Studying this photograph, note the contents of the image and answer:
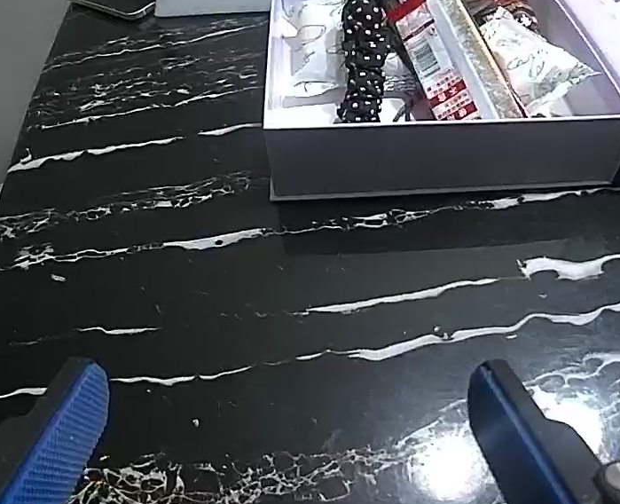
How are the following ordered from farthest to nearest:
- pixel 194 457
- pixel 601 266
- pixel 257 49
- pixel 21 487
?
pixel 257 49 → pixel 601 266 → pixel 194 457 → pixel 21 487

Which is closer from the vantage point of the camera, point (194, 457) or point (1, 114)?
point (194, 457)

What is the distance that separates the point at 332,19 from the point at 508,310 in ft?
0.790

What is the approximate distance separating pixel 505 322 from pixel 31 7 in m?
0.728

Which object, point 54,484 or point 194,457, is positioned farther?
point 194,457

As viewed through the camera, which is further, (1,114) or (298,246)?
(1,114)

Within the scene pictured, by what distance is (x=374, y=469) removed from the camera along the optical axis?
0.236 m

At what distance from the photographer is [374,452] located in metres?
0.240

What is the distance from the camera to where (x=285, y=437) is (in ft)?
0.812

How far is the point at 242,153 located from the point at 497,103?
0.170m

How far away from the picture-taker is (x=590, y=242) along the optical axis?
298 millimetres

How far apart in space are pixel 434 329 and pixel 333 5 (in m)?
0.251

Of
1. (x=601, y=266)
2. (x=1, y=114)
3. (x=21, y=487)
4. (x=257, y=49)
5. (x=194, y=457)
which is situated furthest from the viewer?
(x=1, y=114)

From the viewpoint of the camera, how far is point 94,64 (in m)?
0.443

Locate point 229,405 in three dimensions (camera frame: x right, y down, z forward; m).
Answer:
(-0.039, 0.076, 0.258)

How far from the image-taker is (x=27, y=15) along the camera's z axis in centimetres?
65.2

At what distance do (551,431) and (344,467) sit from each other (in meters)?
0.167

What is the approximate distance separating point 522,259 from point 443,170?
0.070m

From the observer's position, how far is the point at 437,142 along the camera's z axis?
0.292 meters

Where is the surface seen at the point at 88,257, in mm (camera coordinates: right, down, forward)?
(-136, 5, 316)

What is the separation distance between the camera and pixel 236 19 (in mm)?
466

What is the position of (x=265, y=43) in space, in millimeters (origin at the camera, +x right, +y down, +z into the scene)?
(-37, -176, 438)

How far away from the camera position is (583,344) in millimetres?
261
